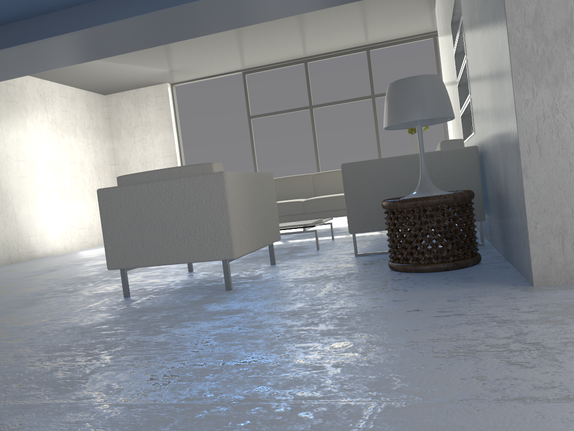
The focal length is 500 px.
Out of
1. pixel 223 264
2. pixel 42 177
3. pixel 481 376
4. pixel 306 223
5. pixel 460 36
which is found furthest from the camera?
pixel 42 177

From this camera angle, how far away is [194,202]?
2493mm

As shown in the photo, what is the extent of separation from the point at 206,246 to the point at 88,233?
5.86 metres

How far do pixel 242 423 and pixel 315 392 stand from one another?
19 centimetres

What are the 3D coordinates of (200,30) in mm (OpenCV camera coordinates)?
(-137, -296, 794)

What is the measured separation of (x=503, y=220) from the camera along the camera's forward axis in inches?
93.9

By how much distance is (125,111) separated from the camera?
839 centimetres

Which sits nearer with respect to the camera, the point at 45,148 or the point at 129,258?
the point at 129,258

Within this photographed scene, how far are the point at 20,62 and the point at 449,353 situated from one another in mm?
1117

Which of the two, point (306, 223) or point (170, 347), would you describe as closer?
point (170, 347)

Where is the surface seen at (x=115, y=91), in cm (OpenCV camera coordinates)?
(-287, -207, 832)

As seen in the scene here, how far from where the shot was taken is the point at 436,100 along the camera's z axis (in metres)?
2.33

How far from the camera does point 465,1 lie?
2931 mm

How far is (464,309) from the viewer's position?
162 centimetres

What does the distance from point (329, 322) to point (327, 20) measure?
17.1 ft

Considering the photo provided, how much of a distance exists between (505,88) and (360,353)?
1248 mm

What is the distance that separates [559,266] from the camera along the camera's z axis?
1788 millimetres

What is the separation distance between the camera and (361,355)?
1.30 meters

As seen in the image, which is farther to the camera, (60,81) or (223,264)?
(60,81)

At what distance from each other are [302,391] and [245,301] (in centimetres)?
108

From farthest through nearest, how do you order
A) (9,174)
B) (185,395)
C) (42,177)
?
(42,177) → (9,174) → (185,395)

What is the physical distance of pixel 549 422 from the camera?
2.79ft

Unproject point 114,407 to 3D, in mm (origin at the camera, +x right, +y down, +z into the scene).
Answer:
(-400, 444, 1153)
